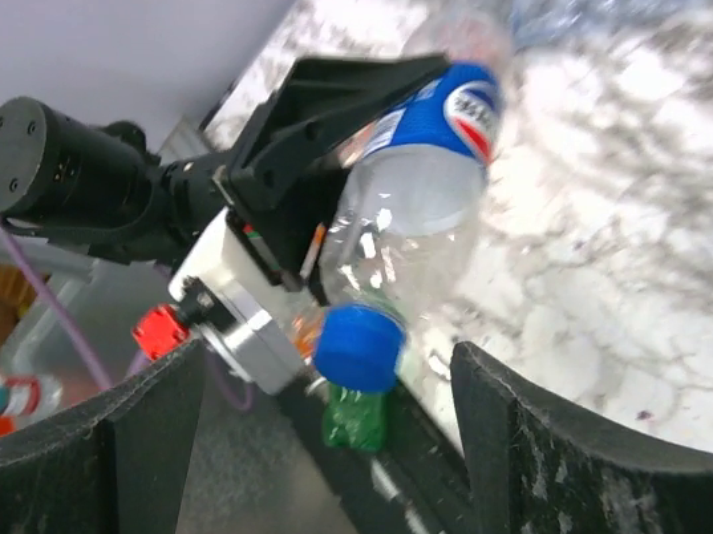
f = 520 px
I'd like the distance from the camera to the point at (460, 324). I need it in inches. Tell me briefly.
Maybe 20.1 inches.
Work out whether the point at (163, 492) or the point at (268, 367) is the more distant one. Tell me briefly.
The point at (268, 367), by depth.
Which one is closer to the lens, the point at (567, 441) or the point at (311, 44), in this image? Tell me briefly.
Closer: the point at (567, 441)
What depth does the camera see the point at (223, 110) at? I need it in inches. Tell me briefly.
Roughly 30.1 inches from the viewpoint.
